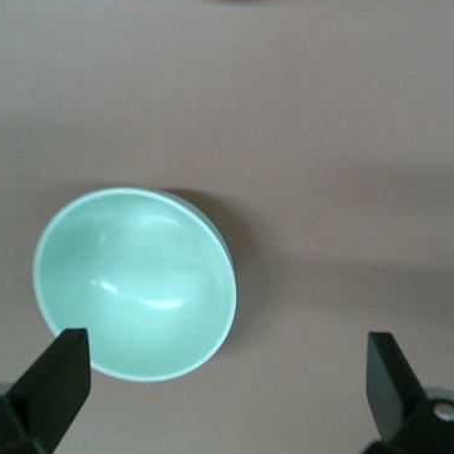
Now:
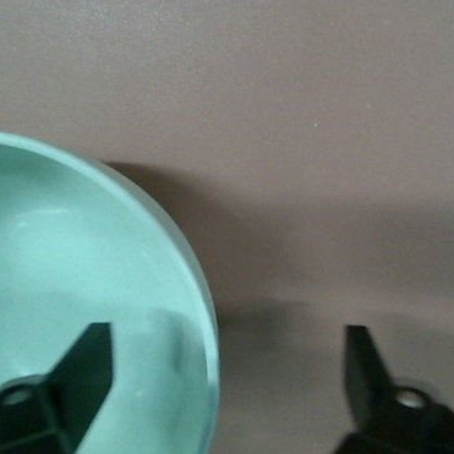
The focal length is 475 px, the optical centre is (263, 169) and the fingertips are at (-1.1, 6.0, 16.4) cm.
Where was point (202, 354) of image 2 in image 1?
[226, 286]
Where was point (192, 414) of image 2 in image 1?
[222, 314]
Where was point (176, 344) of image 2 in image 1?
[212, 281]
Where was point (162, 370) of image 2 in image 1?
[205, 294]
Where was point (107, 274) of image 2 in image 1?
[178, 246]
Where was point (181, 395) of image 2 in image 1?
[216, 306]
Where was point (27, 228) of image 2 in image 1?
[137, 227]
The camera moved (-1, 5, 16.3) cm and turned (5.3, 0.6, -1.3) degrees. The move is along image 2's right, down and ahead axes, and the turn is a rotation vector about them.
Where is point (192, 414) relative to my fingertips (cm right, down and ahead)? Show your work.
Match in image 1: (222, 314)
Lens distortion: small
Corrected for the turn = (222, 314) rotated by (-5.3, -0.6, 1.3) degrees = (212, 363)
Parallax in y = 363 − 414 = -51 px
Pixels from centre = 363 − 169 = 194 px
Depth = (focal length × move down − pixels from centre × move ahead) / parallax = (475 × 5 − 194 × 16.3) / (-51) = (2375 − 3162.2) / (-51) = -787.2 / (-51) = 15.4 cm
Right of the camera = (x − centre x) × depth / focal length = (192 − 263) × 15.4 / 475 = -2.3 cm
Down from the camera = (y − centre y) × depth / focal length = (414 − 169) × 15.4 / 475 = 7.9 cm
From the fingertips = (right, down, depth) − fingertips = (-2.3, 7.9, 15.4) − (-1.1, 6.0, 16.4) = (-1.2, 1.9, -1.0) cm
Is that point where the fingertips would close? no
